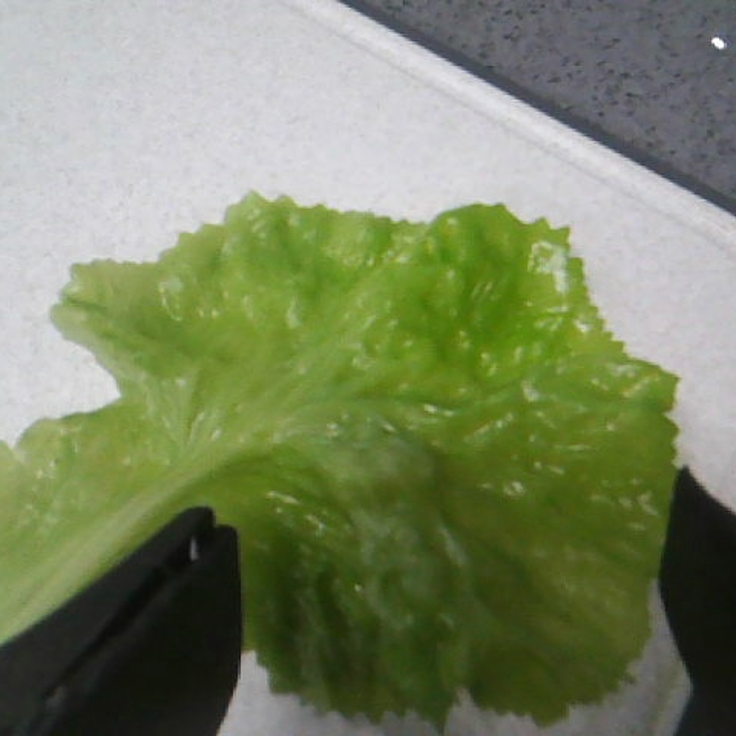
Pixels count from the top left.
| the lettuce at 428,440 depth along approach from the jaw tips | 2.9 centimetres |
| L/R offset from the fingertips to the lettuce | Left by 0.4 centimetres |
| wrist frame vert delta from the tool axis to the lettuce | Up by 0.5 centimetres |
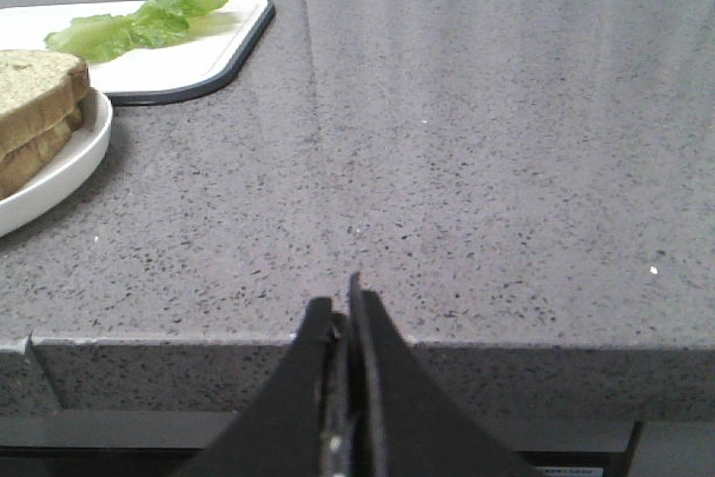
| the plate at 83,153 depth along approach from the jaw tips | 16.9 centimetres |
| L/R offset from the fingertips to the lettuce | Left by 18.3 centimetres |
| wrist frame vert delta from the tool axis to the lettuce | Up by 1.7 centimetres |
